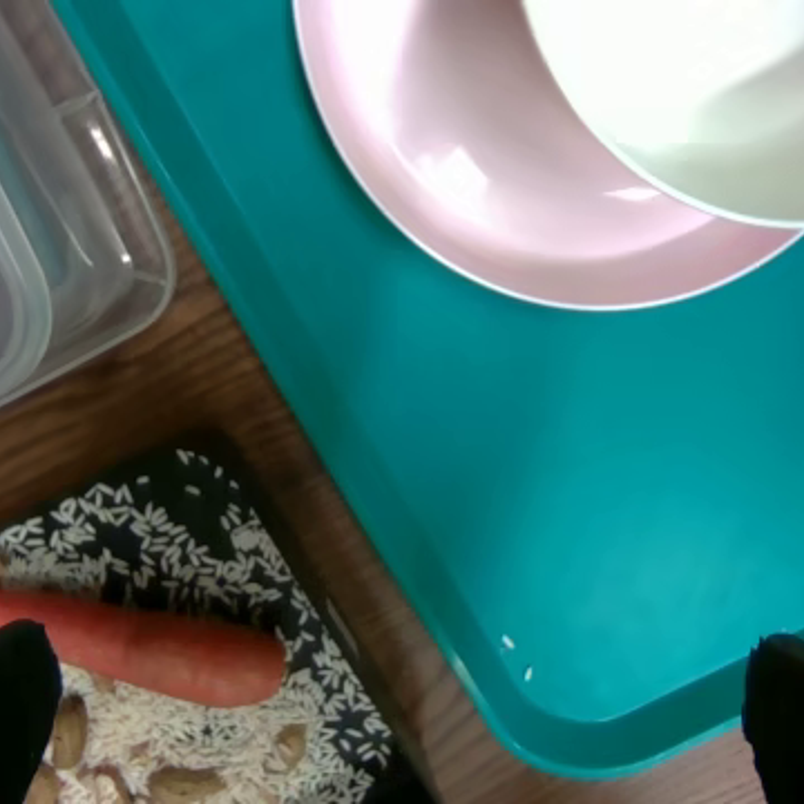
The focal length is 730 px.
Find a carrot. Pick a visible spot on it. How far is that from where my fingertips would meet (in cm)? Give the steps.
Where the fingertips would meet: pixel (397, 660), depth ≈ 9.5 cm
Carrot: pixel (211, 662), depth ≈ 24.6 cm
Ahead = object depth - fingertip depth = 24.6 - 9.5 = 15.1 cm
Right of the fingertips ≈ -6.5 cm
Down from the fingertips ≈ 5.4 cm
Straight-line distance = √(ahead² + right² + down²) = √(15.1² + (-6.5)² + 5.4²) = 17.3 cm
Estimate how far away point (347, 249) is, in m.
0.240
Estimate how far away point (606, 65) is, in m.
0.221
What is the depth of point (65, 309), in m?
0.235
